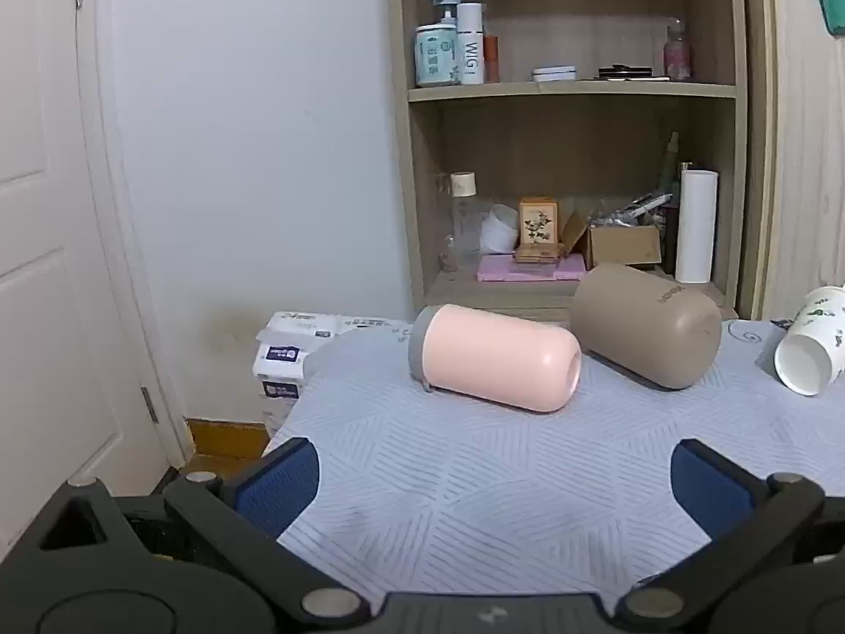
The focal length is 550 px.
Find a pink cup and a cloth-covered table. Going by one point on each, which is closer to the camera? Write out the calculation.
Pink cup: at (498, 360), depth ≈ 37.5 cm
Cloth-covered table: at (483, 495), depth ≈ 30.7 cm
Depths: 30.7 < 37.5
Answer: cloth-covered table
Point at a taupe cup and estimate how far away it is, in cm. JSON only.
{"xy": [645, 325], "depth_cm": 38.7}
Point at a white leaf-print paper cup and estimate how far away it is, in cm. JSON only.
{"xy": [823, 341], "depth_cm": 35.6}
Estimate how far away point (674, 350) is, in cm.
37.5
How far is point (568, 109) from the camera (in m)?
0.966
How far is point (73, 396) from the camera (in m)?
1.023
